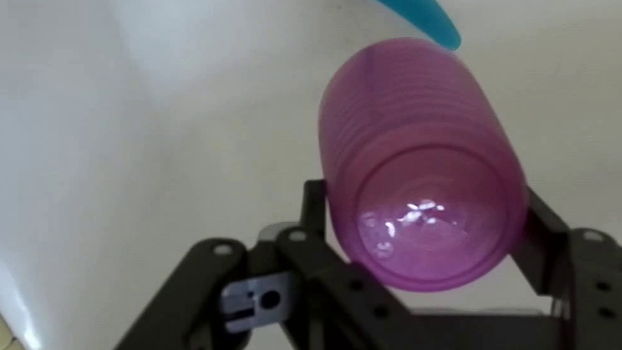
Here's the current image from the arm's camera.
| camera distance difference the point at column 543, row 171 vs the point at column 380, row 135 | 19.3 centimetres |
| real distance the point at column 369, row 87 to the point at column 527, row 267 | 7.8 centimetres |
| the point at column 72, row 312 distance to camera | 40.7 centimetres |
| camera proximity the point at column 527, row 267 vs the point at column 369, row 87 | The point at column 527, row 267 |
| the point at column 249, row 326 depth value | 12.0 centimetres |
